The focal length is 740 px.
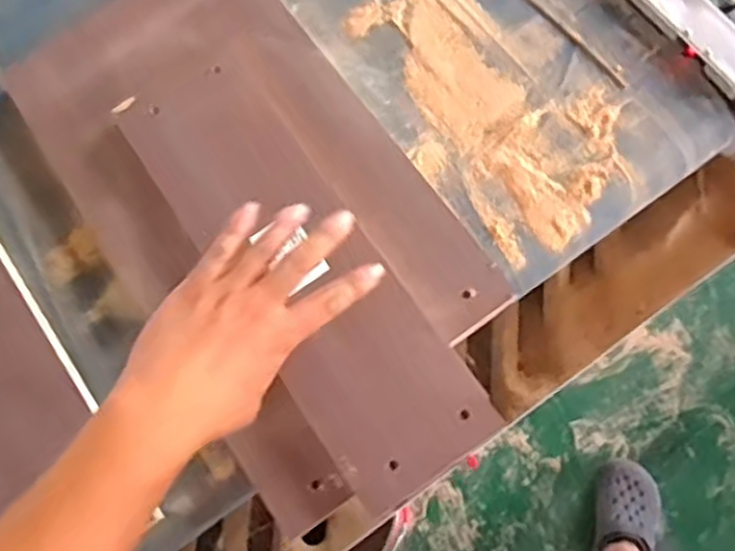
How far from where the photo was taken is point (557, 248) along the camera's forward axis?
61.7cm

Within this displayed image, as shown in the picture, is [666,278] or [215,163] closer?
[215,163]

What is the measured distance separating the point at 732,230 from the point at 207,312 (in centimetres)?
52.4

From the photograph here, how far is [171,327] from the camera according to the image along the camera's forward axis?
454 millimetres

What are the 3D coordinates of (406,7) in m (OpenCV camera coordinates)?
(0.036, -0.245, 0.675)

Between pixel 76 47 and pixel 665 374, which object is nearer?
pixel 76 47

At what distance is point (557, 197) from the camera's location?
24.13 inches

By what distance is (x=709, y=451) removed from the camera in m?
1.448

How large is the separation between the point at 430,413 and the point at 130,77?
15.89 inches

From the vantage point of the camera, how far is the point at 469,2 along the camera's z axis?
673 millimetres

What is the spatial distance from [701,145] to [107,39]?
21.50 inches

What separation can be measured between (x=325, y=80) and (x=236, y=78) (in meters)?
0.077

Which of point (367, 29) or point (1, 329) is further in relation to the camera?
point (367, 29)

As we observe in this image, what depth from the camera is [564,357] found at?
2.294 ft

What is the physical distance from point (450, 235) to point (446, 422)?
14.8cm

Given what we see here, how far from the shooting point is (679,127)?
2.067 ft

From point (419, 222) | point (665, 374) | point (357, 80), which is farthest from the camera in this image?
point (665, 374)

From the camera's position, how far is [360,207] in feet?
1.964

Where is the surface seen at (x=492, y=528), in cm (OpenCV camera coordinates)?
(24.2, 48.8, 142.9)

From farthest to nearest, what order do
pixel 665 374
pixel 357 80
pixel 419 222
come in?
pixel 665 374, pixel 357 80, pixel 419 222

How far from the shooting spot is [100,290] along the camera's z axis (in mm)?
635

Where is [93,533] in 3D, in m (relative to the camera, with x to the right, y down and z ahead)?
(-0.140, 0.132, 0.380)

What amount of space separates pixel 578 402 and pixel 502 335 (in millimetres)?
827
